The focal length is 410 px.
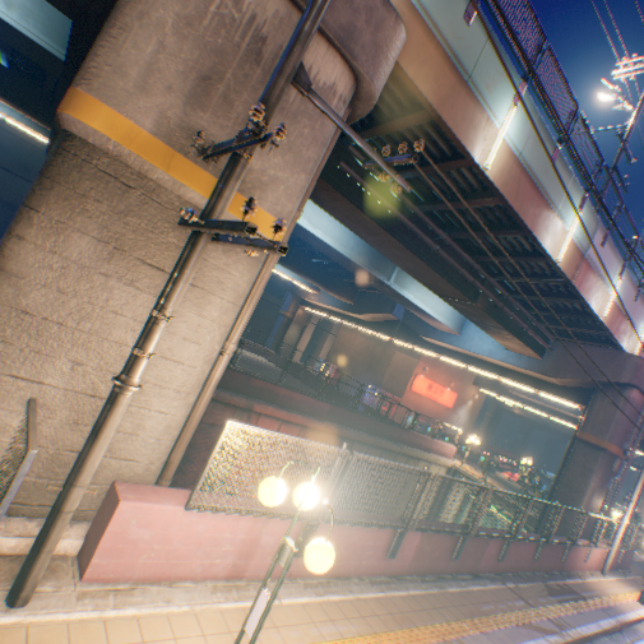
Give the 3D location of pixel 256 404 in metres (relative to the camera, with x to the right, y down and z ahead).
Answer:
(-2.70, 3.53, 17.60)

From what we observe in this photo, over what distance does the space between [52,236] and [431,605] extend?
8.66 metres

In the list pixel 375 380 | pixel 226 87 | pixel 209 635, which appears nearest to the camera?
pixel 209 635

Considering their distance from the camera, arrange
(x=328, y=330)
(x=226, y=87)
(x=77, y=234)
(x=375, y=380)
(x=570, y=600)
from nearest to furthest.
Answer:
(x=77, y=234), (x=226, y=87), (x=570, y=600), (x=375, y=380), (x=328, y=330)

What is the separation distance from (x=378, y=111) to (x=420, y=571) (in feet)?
35.8

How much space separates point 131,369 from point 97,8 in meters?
6.78

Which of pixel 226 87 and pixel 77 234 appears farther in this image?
pixel 226 87

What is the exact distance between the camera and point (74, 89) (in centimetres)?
512

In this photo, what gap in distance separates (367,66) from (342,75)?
507mm

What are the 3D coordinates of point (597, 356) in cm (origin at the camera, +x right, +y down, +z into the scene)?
(1340, 167, 1885)

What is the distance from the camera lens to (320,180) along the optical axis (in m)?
11.8

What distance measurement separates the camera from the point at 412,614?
22.9 ft

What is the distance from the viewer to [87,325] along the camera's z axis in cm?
560

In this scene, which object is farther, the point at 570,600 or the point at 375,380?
the point at 375,380

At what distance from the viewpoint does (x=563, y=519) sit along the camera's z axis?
1798 centimetres

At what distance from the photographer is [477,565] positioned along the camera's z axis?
32.5 ft

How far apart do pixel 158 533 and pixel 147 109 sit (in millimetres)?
5306

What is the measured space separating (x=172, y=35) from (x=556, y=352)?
2125 centimetres

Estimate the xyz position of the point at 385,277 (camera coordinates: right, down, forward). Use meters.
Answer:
(3.37, -2.31, 20.92)

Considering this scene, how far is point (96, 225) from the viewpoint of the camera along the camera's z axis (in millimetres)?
5418

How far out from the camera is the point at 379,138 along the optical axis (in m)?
11.5

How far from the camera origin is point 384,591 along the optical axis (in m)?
7.35

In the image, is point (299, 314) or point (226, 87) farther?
point (299, 314)
